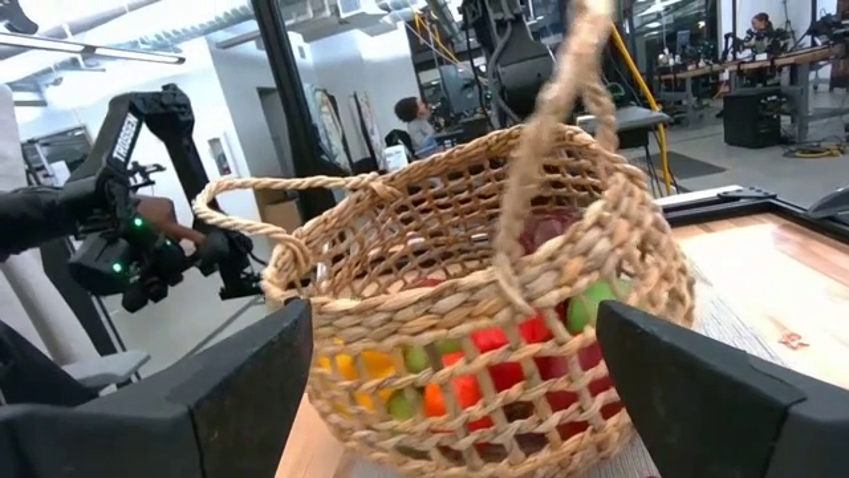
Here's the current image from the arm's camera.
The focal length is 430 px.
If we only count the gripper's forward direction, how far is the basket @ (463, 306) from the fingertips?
roughly 0.069 m
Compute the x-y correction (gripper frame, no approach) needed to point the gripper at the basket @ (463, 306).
0.007 m to the right and 0.036 m down
